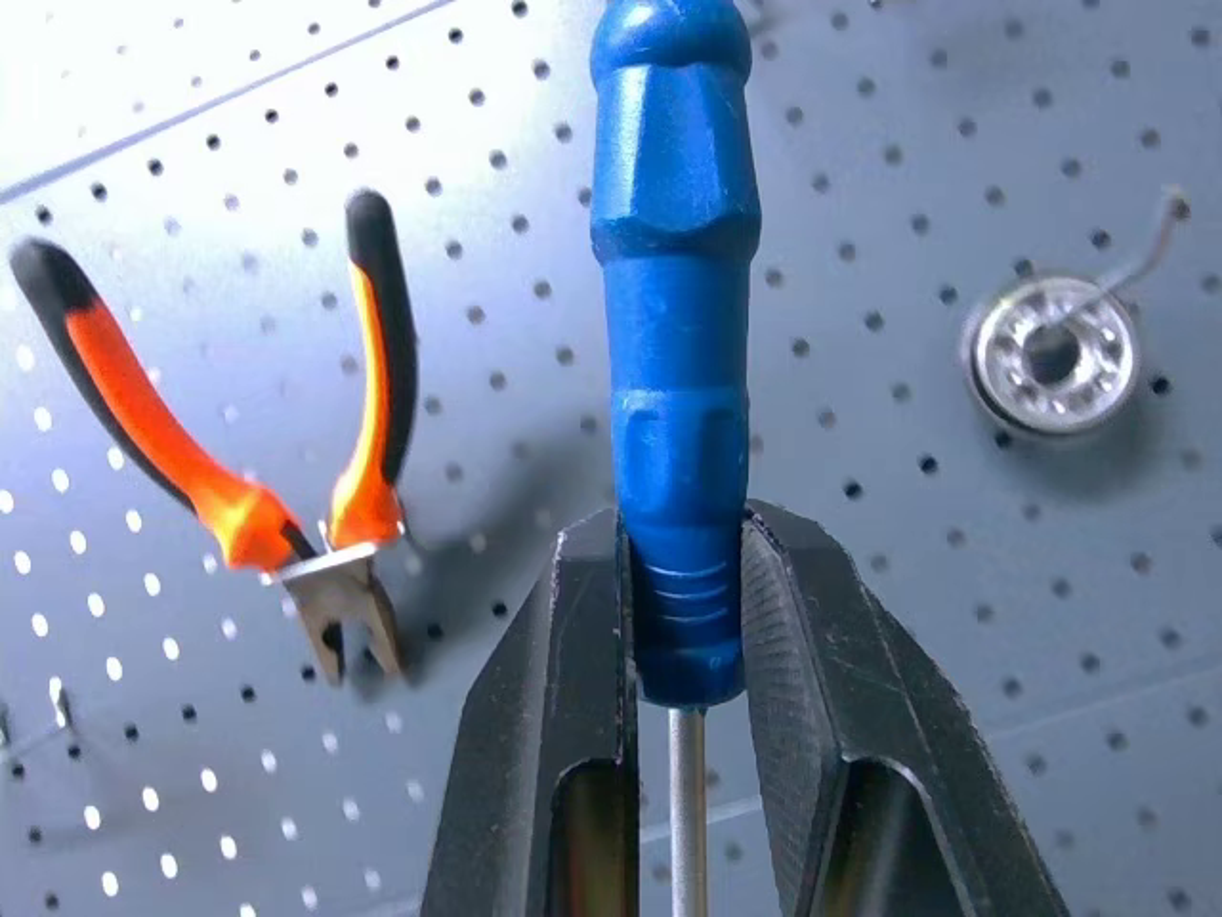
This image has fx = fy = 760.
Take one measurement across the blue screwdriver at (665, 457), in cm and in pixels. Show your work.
Physical size ≈ 1.7 cm
Endpoints: (616, 458), (747, 457)
Size in the image = √((747 - 616)² + (458 - 457)²) = 131 px
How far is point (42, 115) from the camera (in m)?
0.30
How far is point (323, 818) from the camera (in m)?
0.26
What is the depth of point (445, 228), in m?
0.27
